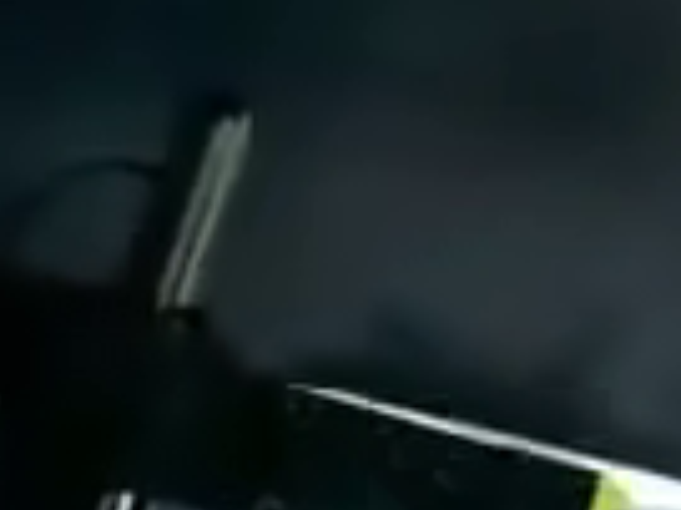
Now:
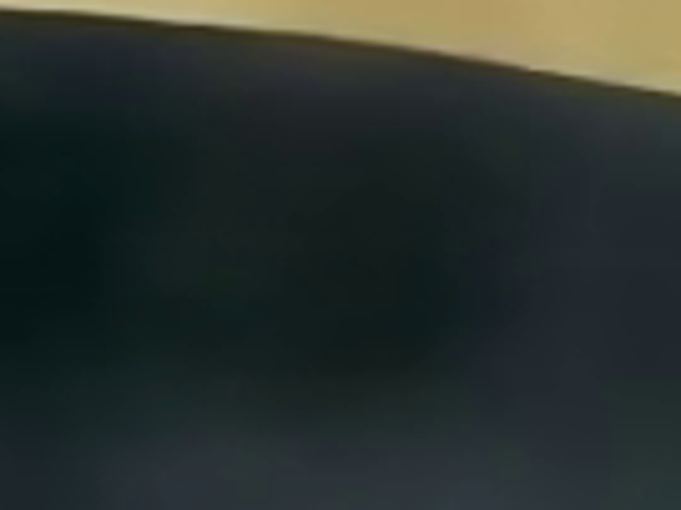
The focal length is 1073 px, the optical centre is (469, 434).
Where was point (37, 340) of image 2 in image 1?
[239, 72]
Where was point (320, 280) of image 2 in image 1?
[516, 51]
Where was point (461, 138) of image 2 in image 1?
out of view
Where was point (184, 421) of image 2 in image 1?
[377, 157]
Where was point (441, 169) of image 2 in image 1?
out of view
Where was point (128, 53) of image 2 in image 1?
out of view
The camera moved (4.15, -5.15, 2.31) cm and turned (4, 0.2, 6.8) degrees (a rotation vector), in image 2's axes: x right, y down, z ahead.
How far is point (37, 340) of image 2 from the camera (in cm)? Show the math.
Match in image 1: (239, 72)
Lens distortion: too large to triangulate
Depth ≈ 28.7 cm
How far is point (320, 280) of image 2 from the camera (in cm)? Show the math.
Match in image 1: (516, 51)
Lens distortion: too large to triangulate
Depth ≈ 29.0 cm
